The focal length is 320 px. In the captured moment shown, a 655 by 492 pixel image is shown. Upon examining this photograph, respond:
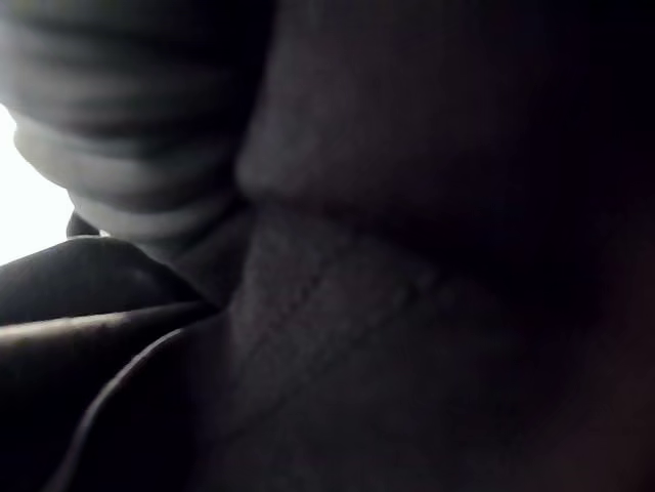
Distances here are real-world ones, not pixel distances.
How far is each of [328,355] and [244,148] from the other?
0.04 metres

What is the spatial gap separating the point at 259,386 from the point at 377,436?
0.03m

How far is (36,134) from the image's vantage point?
0.07 metres

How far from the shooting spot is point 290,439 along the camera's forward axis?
0.07 metres

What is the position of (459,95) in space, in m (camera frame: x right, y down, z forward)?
(0.026, -0.029, 0.057)

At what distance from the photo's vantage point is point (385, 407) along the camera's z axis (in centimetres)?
6.2

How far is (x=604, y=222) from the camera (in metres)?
0.06

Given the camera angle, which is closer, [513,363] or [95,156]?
[513,363]

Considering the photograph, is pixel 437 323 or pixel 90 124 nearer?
pixel 437 323

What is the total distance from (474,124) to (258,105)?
0.127 feet

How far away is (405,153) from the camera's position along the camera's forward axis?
52mm

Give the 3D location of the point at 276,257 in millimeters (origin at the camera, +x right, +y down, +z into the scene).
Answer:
(-6, -1, 54)

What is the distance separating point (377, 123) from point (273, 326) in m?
0.04

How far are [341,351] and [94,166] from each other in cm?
7.7

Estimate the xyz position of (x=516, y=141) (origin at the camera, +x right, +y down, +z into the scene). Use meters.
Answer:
(0.033, -0.019, 0.051)

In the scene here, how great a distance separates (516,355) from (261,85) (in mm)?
62

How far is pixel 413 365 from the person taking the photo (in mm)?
52

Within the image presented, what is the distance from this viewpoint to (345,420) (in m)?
0.06

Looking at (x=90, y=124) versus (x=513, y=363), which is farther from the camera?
(x=90, y=124)

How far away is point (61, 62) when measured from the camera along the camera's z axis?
2.67 inches

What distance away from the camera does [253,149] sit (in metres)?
0.07
